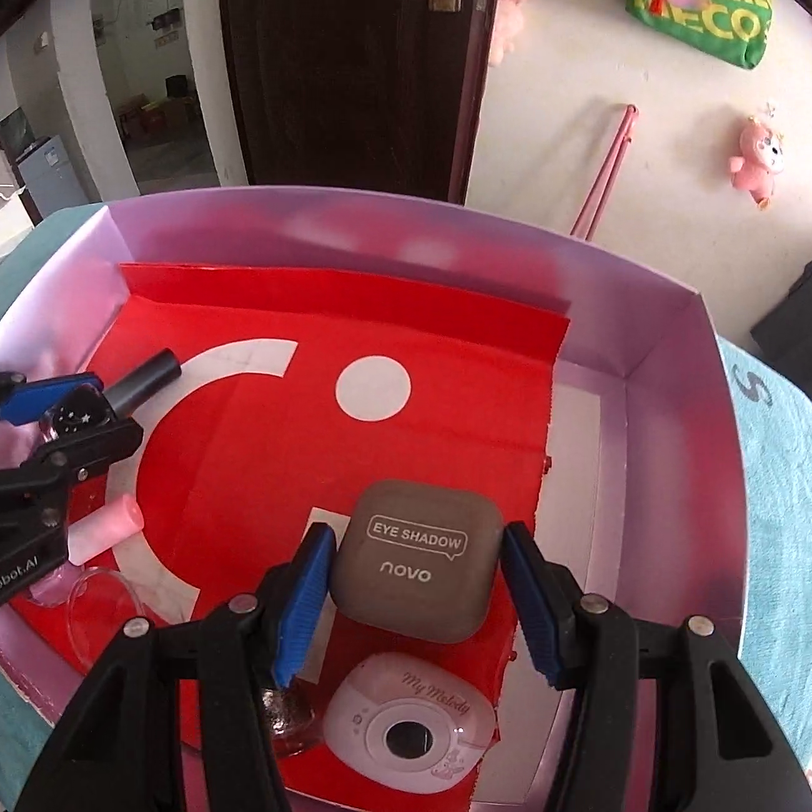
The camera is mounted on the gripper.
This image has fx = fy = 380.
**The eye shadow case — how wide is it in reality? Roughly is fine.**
47 mm

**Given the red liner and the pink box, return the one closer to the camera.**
The pink box

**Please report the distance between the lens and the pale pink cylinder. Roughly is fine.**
114 mm

